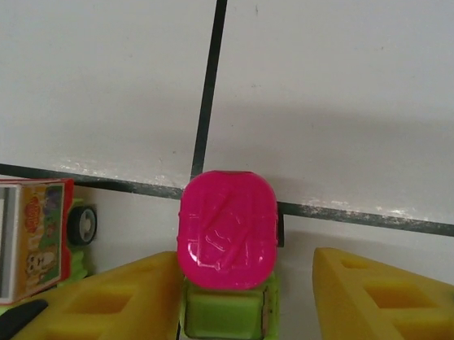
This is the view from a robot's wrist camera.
In your own frame, how far and which ways do you need to move to touch the grey-brown-topped toy at (24,239)? Answer: left: 56 mm, up: 17 mm, back: 7 mm
I want to know the distance between the gripper fingertips and the magenta-topped toy at (226,229). Answer: roughly 22 mm
